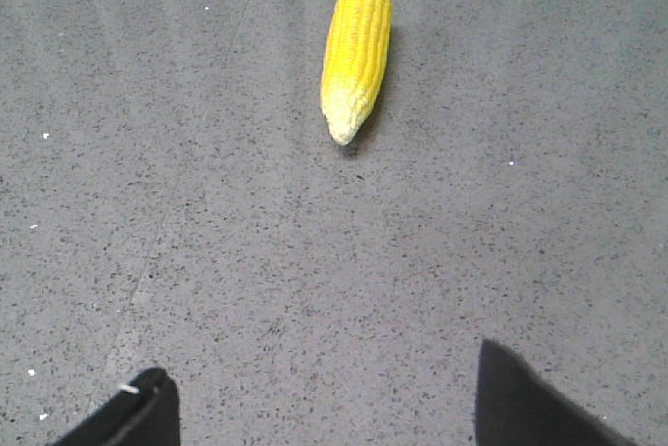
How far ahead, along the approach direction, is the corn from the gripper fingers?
around 37.5 centimetres

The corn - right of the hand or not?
yes

